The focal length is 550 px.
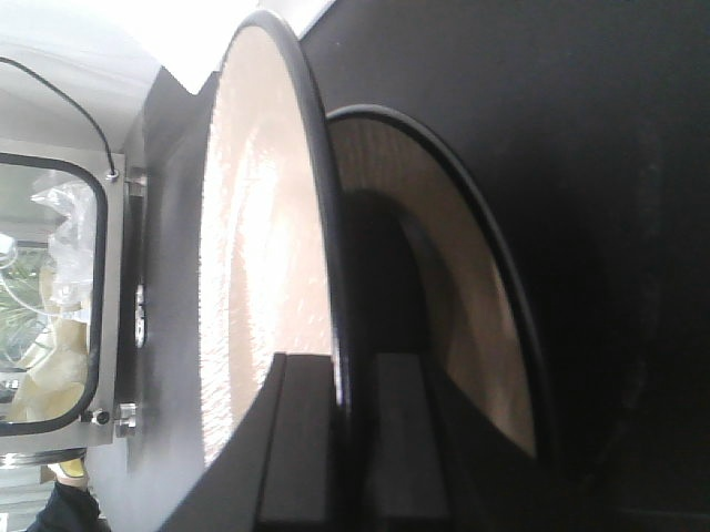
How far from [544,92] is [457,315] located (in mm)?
76

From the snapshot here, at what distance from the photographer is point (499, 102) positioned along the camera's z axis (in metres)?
0.194

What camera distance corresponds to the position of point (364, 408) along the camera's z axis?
0.090m

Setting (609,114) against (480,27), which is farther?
(480,27)

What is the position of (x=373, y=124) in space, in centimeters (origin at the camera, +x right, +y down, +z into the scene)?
(0.6, -4.1, 18.2)

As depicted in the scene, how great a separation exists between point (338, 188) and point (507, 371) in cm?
6.6

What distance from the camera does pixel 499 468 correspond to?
0.234 ft

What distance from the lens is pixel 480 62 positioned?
20.4cm

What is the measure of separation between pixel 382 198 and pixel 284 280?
5.5 cm

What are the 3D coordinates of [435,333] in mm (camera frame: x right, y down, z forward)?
(26, 27, 176)

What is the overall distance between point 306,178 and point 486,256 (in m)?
0.068

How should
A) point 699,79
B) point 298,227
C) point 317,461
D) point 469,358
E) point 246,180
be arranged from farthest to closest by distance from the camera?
1. point 246,180
2. point 298,227
3. point 469,358
4. point 699,79
5. point 317,461

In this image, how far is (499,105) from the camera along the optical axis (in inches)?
7.63

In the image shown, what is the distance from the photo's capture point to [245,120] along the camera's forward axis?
0.208 m

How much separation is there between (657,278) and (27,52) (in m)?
0.879

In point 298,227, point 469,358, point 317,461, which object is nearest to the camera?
point 317,461

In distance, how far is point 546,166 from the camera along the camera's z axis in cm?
17.1

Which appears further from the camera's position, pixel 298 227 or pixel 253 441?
pixel 298 227

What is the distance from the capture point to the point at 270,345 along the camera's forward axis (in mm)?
229

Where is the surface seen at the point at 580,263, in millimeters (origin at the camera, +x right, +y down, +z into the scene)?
(63, 4, 153)

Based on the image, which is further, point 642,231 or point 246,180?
point 246,180

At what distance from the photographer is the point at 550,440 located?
126 millimetres

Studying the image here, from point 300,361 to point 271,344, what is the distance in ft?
0.426
